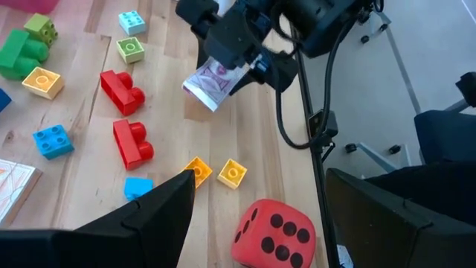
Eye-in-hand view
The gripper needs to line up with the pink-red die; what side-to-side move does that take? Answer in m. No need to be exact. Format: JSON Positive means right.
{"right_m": 0.03}

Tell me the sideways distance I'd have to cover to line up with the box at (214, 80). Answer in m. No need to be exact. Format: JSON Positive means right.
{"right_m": -0.05}

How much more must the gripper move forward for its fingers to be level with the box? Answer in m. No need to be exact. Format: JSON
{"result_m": 0.29}

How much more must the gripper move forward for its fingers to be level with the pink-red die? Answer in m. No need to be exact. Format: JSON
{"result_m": 0.13}

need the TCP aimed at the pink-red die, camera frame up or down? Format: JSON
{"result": "down"}

